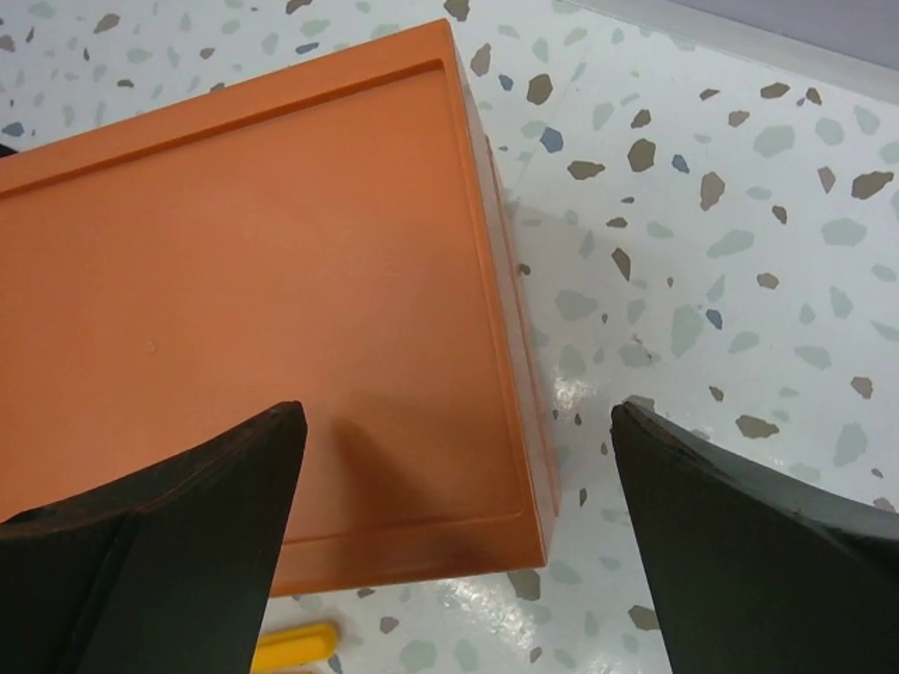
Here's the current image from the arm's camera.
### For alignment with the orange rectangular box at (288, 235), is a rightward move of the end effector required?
no

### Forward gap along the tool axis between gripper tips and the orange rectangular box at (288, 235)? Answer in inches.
2.1 in

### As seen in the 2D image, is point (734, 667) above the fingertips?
no

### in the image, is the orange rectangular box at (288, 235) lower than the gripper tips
no

